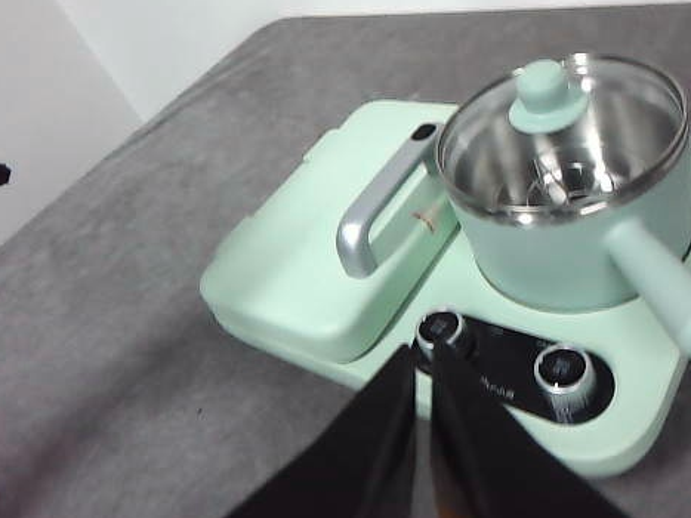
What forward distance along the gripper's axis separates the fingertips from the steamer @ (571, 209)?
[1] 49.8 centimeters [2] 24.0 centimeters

[2]

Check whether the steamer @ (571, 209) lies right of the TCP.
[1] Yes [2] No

[1]

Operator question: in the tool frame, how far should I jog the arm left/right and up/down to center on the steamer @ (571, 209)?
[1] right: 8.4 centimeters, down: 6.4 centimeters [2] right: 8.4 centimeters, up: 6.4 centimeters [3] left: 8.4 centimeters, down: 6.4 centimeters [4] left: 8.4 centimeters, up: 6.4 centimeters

[1]

